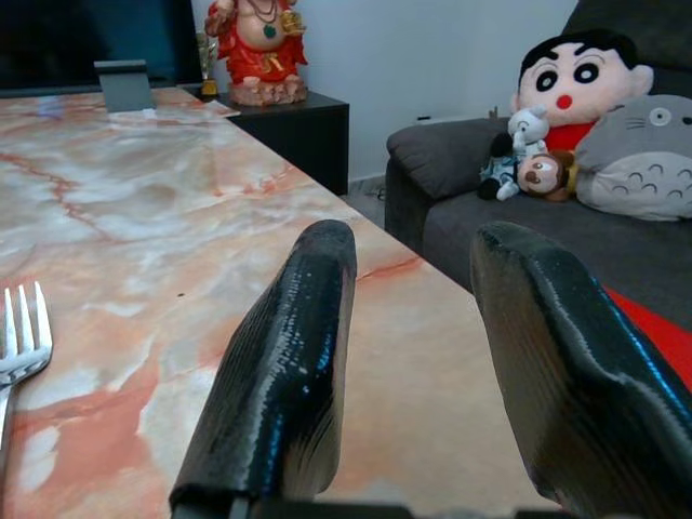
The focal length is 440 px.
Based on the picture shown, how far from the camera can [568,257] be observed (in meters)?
0.073

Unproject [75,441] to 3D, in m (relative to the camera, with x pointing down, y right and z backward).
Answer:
(0.072, -0.100, -0.163)

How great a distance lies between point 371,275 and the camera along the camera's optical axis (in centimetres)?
25.9

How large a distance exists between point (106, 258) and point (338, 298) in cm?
25.8

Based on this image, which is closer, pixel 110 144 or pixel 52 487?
pixel 52 487

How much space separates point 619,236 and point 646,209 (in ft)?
0.334

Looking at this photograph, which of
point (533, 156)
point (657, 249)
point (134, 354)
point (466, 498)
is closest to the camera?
point (466, 498)

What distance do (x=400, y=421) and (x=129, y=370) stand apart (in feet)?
0.396

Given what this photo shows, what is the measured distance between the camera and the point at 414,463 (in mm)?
152

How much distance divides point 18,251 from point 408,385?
0.872 ft

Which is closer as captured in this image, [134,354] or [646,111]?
[134,354]

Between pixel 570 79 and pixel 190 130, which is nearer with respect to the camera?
pixel 190 130

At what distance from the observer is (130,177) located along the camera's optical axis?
0.406m

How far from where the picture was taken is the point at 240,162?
44.9cm

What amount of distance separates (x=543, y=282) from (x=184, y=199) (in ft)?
1.114

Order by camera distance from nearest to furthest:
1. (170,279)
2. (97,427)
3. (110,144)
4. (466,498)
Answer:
(466,498) → (97,427) → (170,279) → (110,144)

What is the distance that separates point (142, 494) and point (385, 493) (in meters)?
0.081

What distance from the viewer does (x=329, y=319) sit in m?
0.062

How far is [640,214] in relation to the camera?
97.6 cm

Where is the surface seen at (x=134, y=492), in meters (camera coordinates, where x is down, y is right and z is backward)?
(0.082, -0.070, -0.146)

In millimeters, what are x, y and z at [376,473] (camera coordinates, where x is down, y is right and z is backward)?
(77, 12, -149)

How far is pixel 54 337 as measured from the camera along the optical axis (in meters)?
0.212

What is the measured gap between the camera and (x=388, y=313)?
0.228 metres
